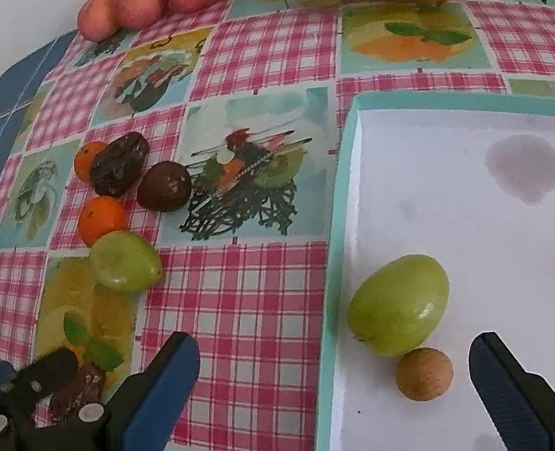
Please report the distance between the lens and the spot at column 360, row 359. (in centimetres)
The spot at column 360, row 359 sits about 17.4 centimetres away.

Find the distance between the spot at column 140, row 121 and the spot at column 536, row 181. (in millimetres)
They're about 311 millimetres apart.

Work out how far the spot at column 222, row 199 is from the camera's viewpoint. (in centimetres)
About 24.4 centimetres.

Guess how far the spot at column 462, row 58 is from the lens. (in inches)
Close to 9.0 inches.

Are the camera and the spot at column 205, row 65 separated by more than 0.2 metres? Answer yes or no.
Yes

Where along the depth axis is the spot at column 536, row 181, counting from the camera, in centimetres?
Maybe 18.1 centimetres.

